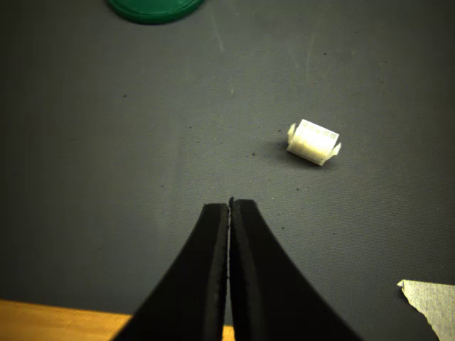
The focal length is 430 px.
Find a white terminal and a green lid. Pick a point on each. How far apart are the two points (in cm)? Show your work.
White terminal: at (311, 141), depth: about 21.1 cm
Green lid: at (138, 11), depth: about 26.2 cm
Gap across the image: about 12.6 cm
Depth gap = 26.2 - 21.1 = 5.1 cm
Distance = sqrt(gap across the image^2 + depth gap^2) = sqrt(12.6^2 + 5.1^2) = 13.6 cm
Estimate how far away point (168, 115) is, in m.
0.235
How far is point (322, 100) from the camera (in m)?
0.237
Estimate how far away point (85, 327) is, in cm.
19.7
